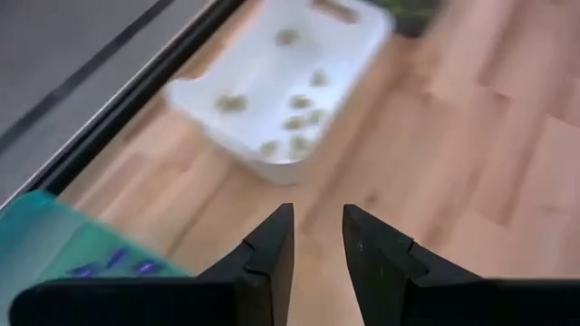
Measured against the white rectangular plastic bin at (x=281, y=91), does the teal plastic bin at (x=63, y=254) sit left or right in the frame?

Left.

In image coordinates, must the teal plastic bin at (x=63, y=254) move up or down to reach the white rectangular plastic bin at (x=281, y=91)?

Up.

